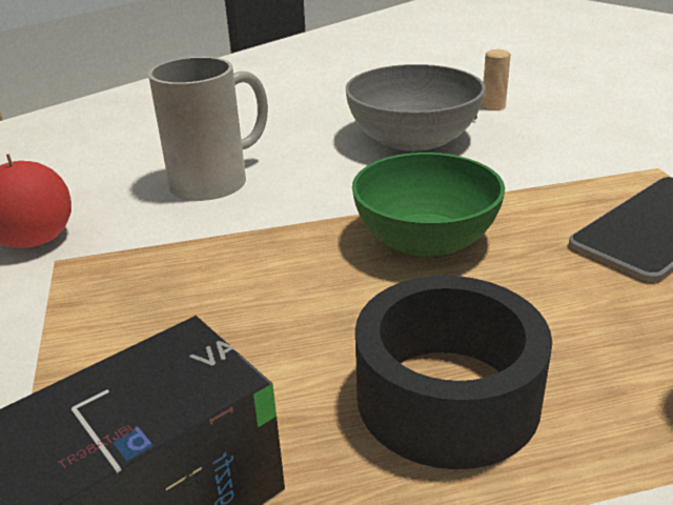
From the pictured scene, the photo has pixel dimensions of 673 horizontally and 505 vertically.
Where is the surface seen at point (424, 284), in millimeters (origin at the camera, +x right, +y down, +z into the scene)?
(51, 18, 410)

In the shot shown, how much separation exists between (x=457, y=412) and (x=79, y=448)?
0.168 metres

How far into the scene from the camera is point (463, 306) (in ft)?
1.346

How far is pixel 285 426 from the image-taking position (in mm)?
386

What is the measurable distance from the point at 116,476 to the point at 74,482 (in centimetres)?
1.5

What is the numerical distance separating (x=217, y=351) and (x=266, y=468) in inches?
2.36

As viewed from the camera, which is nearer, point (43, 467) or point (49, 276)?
point (43, 467)

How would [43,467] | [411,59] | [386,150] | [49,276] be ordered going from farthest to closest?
[411,59]
[386,150]
[49,276]
[43,467]

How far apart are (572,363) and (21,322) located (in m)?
0.354

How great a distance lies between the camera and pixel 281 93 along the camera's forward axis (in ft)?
2.701

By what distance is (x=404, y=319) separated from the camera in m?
0.409

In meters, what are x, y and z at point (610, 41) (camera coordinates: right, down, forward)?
(0.362, -0.279, 0.940)

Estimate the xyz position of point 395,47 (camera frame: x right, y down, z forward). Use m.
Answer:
(0.080, -0.274, 0.953)

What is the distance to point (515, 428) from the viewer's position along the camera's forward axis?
0.353 m

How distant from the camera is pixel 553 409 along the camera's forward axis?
0.389 metres

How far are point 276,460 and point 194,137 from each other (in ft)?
1.049

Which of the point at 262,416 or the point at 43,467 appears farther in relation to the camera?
the point at 262,416

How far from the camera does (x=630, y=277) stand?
49.0 cm

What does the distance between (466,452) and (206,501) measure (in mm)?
127

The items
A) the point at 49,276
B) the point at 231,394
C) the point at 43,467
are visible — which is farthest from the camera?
the point at 49,276

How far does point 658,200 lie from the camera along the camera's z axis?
56.2 centimetres

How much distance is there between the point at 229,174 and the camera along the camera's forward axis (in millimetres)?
607
